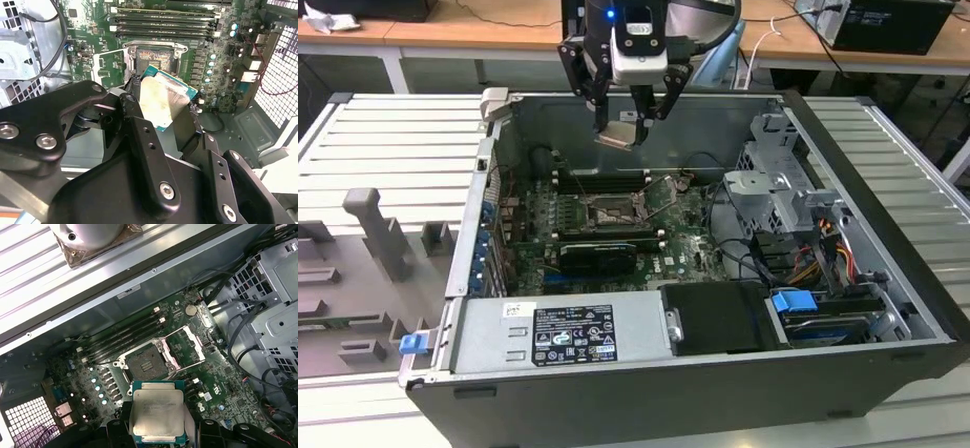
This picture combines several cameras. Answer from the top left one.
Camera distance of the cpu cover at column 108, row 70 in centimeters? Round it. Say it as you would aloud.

Thirty-one centimetres

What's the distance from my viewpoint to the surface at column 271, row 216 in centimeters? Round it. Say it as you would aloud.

Eight centimetres

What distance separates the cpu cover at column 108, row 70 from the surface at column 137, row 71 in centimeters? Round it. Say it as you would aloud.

Five centimetres

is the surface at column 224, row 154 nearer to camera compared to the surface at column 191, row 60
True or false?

True

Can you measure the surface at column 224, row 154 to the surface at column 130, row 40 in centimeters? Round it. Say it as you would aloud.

Twenty-three centimetres

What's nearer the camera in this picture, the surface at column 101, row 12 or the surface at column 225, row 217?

The surface at column 225, row 217

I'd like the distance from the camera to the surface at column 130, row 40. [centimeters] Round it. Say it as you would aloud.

Twenty-eight centimetres

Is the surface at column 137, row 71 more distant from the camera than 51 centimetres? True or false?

False

